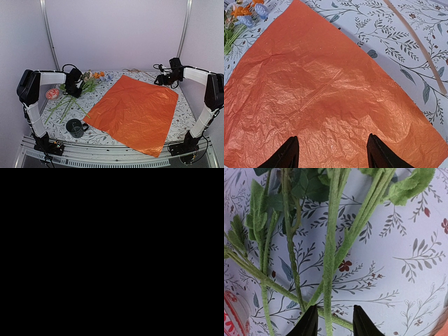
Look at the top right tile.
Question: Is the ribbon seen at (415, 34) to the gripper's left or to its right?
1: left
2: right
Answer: 2

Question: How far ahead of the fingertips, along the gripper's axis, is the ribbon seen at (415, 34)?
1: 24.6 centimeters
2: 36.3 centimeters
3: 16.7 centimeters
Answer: 3

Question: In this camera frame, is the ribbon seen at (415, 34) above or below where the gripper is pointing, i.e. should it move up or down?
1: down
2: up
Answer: 2

